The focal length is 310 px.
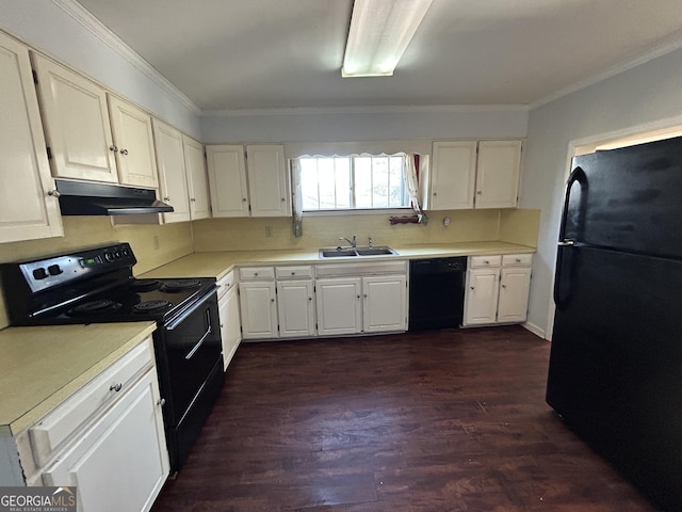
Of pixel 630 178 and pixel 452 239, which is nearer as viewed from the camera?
pixel 630 178

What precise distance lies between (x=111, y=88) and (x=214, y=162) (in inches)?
55.6

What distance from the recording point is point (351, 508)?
4.84 ft

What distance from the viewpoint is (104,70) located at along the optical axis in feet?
5.72

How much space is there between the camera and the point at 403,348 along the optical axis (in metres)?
3.03

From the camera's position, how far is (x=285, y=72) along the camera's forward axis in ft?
7.58

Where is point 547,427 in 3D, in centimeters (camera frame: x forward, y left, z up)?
(196, -133, -110)

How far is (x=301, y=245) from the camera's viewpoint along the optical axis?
3.64 m

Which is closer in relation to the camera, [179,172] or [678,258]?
[678,258]

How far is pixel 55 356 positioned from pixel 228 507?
1050mm

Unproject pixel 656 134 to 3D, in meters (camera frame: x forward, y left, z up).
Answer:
(2.31, -2.39, 0.92)

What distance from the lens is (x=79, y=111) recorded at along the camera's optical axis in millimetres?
1486

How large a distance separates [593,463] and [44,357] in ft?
8.80

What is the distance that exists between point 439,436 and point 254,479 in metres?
1.11

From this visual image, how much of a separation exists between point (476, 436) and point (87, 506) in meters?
1.92

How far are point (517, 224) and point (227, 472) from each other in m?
3.61

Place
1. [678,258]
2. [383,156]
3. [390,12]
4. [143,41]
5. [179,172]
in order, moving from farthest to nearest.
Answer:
[383,156]
[179,172]
[143,41]
[390,12]
[678,258]

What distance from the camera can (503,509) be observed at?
145cm

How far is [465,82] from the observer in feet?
8.66

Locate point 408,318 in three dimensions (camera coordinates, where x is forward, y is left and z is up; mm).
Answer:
(3301, -732, -675)

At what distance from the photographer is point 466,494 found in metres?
1.53

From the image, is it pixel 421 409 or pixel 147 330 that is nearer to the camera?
pixel 147 330

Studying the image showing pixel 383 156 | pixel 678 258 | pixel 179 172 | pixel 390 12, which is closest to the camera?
pixel 678 258
